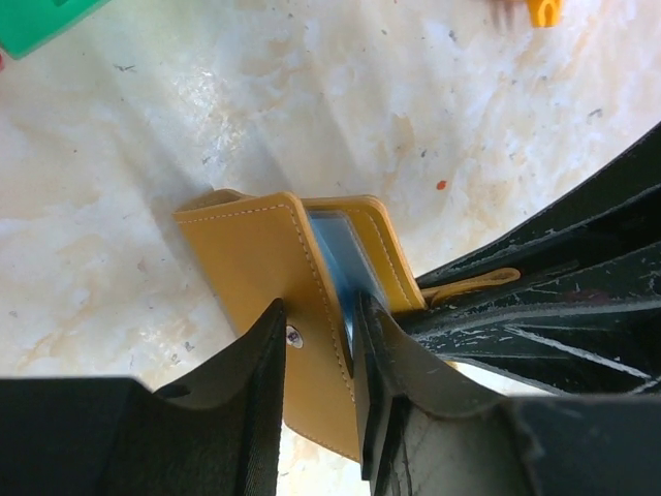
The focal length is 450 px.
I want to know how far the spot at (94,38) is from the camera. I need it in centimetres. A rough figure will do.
14 cm
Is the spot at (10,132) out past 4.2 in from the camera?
yes
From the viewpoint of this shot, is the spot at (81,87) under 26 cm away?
yes
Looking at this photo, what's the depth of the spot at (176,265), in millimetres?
171 mm
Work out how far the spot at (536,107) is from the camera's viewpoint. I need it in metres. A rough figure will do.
0.27 m
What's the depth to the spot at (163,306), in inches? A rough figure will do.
7 in
